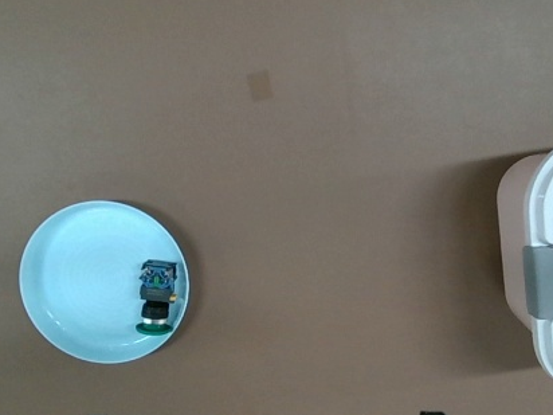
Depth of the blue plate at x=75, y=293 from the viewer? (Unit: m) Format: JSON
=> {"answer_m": 0.594}
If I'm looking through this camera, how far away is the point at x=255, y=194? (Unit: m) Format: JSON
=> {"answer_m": 0.580}
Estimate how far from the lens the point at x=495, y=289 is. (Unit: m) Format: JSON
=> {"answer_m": 0.590}
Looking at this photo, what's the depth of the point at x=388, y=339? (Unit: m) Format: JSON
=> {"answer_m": 0.600}
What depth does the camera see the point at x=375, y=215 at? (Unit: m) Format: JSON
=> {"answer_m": 0.581}
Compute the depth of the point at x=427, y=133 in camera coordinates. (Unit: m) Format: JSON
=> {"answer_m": 0.568}
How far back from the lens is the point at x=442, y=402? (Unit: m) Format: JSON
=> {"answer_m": 0.610}
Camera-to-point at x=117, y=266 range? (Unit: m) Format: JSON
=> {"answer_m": 0.590}
